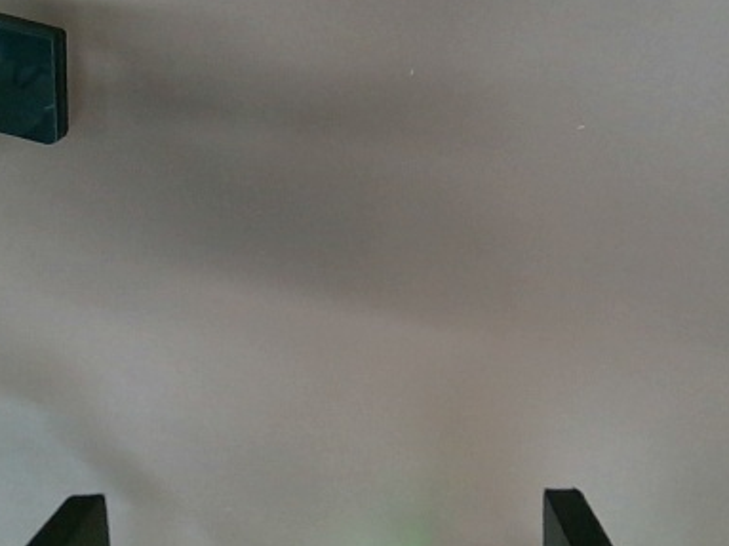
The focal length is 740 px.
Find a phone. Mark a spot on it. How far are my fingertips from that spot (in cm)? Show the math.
Where the fingertips would meet: pixel (327, 505), depth ≈ 16.4 cm
Phone: pixel (14, 58), depth ≈ 50.3 cm
Forward = object depth - fingertip depth = 50.3 - 16.4 = 33.9 cm
Right of the fingertips ≈ -23.7 cm
Down from the fingertips ≈ -18.3 cm
Straight-line distance = √(forward² + right² + down²) = √(33.9² + (-23.7)² + (-18.3)²) = 45.2 cm
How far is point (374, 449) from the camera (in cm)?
62.4
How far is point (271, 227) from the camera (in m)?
0.541
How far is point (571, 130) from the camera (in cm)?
45.7
